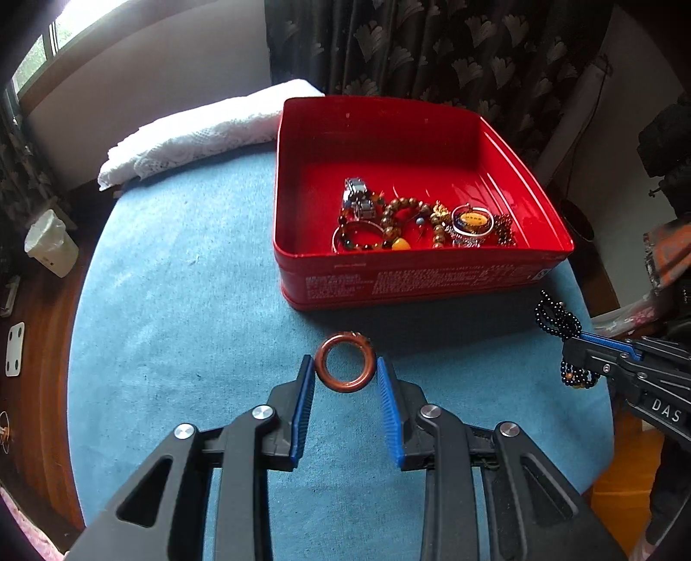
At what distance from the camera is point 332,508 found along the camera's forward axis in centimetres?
13.4

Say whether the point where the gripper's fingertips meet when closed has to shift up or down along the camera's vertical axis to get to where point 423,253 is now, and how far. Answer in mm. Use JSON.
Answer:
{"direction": "up", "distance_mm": 58}

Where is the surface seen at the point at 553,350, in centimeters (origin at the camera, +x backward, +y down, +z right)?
(-19.6, 5.5, 20.3)

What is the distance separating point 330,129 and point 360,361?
0.271 m

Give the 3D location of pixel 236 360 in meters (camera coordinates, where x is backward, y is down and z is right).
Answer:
(-0.177, 0.049, -0.079)

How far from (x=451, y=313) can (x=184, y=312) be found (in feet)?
0.725

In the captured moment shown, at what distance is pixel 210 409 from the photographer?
0.520ft

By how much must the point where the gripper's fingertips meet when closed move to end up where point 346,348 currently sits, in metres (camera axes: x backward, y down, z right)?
(-0.058, 0.004, 0.001)

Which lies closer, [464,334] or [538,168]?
[464,334]

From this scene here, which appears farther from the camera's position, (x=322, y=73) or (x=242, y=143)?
(x=322, y=73)

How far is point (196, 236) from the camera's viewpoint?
224mm

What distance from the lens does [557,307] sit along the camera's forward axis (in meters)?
0.147

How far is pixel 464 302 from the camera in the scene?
0.212 meters

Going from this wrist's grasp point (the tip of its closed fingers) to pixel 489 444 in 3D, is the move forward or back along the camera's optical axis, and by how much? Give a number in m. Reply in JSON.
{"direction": "back", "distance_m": 0.066}

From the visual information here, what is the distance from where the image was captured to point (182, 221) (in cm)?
23.1

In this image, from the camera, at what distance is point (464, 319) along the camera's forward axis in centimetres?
20.5

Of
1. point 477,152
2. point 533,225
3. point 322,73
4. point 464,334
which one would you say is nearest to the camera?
point 464,334

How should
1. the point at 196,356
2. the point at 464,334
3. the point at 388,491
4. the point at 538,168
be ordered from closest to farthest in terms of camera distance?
1. the point at 388,491
2. the point at 196,356
3. the point at 464,334
4. the point at 538,168

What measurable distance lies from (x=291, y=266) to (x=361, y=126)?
244 mm

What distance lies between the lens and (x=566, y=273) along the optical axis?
0.240 metres

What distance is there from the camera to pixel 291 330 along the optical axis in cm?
19.1

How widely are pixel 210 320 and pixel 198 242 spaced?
0.084 m

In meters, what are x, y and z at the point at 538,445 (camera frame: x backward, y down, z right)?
(-0.154, 0.130, 0.166)

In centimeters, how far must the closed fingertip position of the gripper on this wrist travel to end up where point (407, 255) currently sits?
6.9

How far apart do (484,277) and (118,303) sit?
12.89 inches

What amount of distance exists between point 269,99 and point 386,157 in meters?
0.193

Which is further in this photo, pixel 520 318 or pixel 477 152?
pixel 477 152
